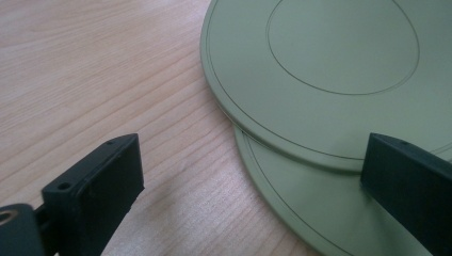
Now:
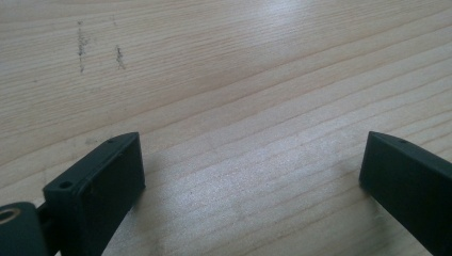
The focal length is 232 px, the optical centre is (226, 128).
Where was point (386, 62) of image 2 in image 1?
[160, 100]
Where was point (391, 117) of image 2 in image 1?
[155, 156]
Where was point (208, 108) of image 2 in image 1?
out of view
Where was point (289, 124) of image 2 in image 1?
hidden
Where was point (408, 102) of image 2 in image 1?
[173, 136]
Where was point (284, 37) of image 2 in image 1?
[67, 100]
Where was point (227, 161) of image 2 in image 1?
out of view
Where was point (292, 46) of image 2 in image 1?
[74, 106]
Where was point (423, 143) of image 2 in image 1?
[180, 174]
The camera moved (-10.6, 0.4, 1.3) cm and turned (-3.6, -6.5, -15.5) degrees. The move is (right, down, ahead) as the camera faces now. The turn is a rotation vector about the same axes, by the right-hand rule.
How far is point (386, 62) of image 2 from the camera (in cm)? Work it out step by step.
In image 1: (160, 100)
Lens distortion: small
Corrected for the turn = (160, 100) rotated by (3.6, 6.5, 15.5) degrees = (198, 73)
Disparity in x = 198 - 386 = -188 px
Pixels from centre = 198 - 226 = -28 px
Depth = (focal length * move right - pixels from centre * move ahead) / disparity = (232 * (-10.6) - (-28) * 1.3) / (-188) = (-2459.2 - (-36.4)) / (-188) = -2422.8 / (-188) = 12.9 cm
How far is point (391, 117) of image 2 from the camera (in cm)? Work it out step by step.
In image 1: (155, 156)
Lens distortion: small
Corrected for the turn = (155, 156) rotated by (3.6, 6.5, 15.5) degrees = (180, 125)
Disparity in x = 180 - 391 = -211 px
Pixels from centre = 180 - 226 = -46 px
Depth = (focal length * move right - pixels from centre * move ahead) / disparity = (232 * (-10.6) - (-46) * 1.3) / (-211) = (-2459.2 - (-59.8)) / (-211) = -2399.4 / (-211) = 11.4 cm
